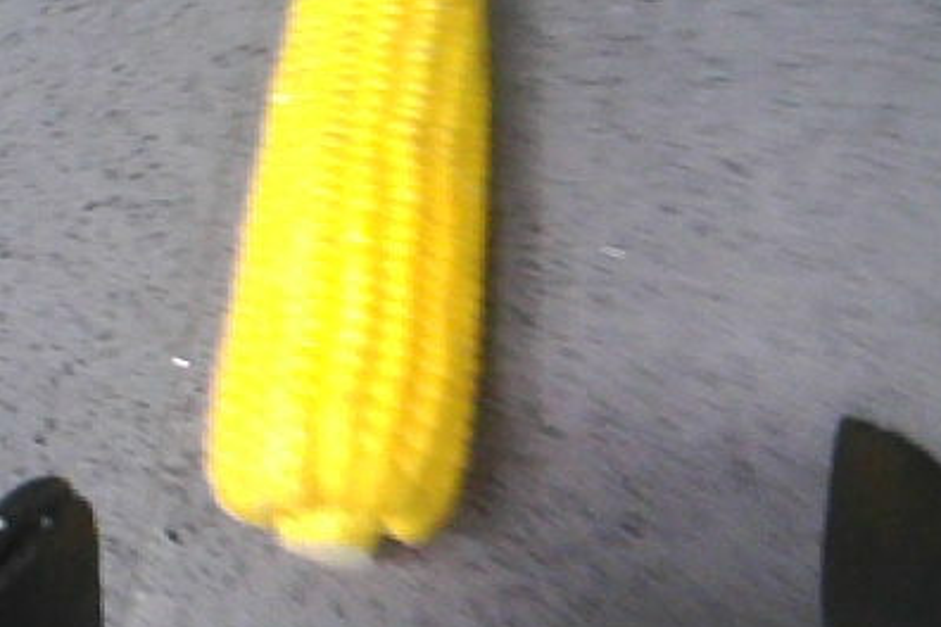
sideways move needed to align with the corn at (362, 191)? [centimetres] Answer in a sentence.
That's 2.1cm to the left.
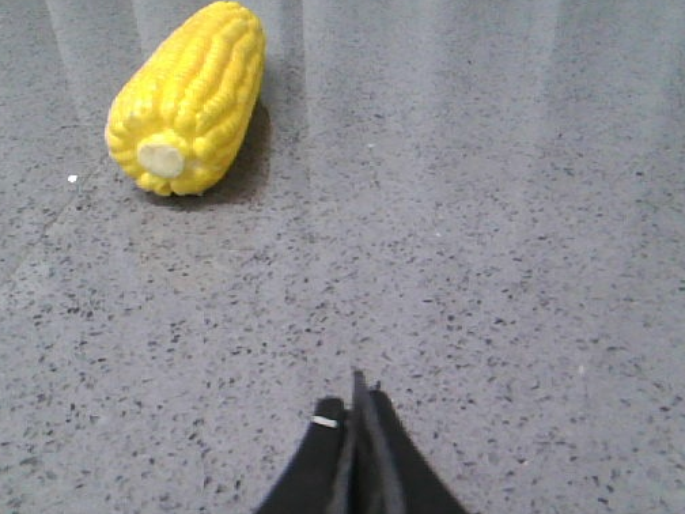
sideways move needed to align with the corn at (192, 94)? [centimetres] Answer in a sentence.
That's 6.2cm to the left.
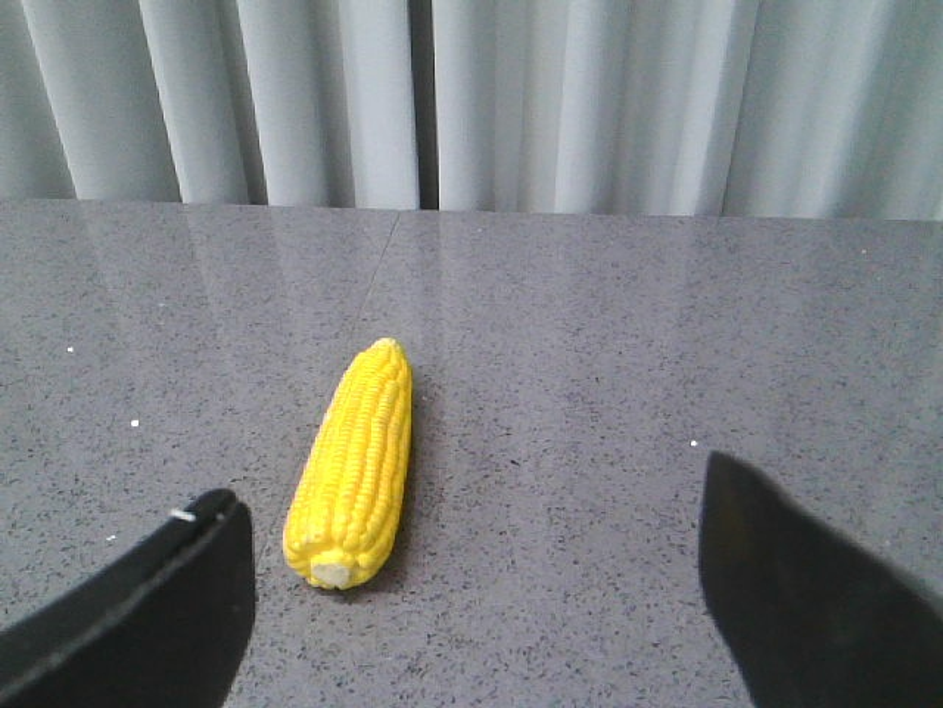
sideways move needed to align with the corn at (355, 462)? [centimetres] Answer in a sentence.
That's 5.8cm to the left.
